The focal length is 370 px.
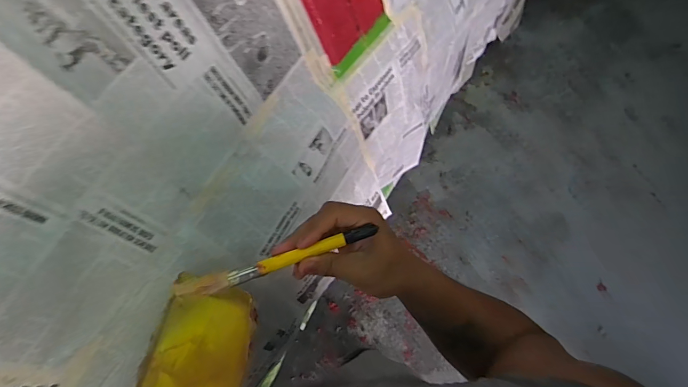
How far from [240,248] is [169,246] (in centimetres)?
9.8

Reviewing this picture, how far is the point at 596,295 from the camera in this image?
5.402 ft

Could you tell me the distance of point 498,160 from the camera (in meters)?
1.886

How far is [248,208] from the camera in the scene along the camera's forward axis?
528 mm

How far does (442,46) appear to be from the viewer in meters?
0.885

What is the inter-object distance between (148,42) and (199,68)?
60mm

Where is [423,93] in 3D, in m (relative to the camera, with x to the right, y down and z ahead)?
(0.197, -0.249, 0.931)

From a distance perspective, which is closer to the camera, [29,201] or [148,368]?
[29,201]

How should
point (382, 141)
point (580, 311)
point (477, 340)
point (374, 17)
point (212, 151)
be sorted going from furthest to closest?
point (580, 311) → point (382, 141) → point (374, 17) → point (212, 151) → point (477, 340)

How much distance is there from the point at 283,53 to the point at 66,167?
29.7cm

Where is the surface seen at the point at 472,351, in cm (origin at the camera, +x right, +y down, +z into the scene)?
(14.6, 17.9, 42.5)

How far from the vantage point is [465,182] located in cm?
178.6

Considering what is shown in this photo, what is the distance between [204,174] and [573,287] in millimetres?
1725

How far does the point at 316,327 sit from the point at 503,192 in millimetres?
1078

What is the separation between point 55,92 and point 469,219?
1621mm

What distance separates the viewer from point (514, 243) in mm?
1659

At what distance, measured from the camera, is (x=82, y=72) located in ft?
1.121

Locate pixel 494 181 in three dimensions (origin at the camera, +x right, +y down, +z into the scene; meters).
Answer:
(0.730, -0.058, 1.818)

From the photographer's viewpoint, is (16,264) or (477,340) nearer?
(16,264)

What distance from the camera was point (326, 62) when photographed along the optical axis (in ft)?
1.972

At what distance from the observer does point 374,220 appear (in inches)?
14.19

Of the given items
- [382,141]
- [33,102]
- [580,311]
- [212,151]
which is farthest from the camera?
[580,311]

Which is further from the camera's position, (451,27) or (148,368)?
(451,27)
